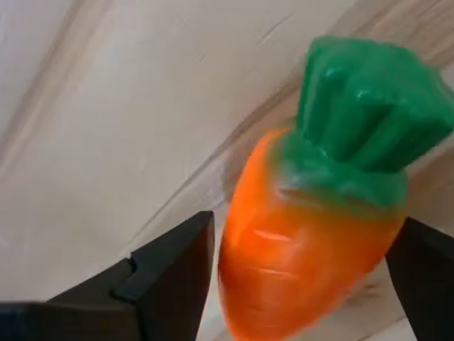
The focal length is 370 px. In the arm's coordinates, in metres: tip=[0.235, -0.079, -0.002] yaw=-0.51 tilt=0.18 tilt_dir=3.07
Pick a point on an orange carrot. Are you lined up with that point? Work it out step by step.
Orange carrot: pixel (308, 239)
Going straight down, the gripper lands at: (300, 227)
Gap right in the image ≈ 0.004 m
Gap up in the image ≈ 0.011 m, after correcting for the viewing angle (in raw pixels, the point is below the landing spot)
Image right, in the arm's axes = (cos(yaw), sin(yaw)) = (cos(-0.51), sin(-0.51)) = (0.873, -0.488)
Image up, in the arm's axes = (-sin(yaw), cos(yaw)) = (0.488, 0.873)
Move = gap right × image right + gap up × image up = 0.004 × (0.873, -0.488) + 0.011 × (0.488, 0.873) = (0.009, 0.008) m
New position = tip + move = (0.235, -0.079) + (0.009, 0.008) = (0.244, -0.071) m
Length of the move = √(0.009² + 0.008²) = 0.012 m
Lined up (within 0.02 m)? 0.012 < 0.02, so yes
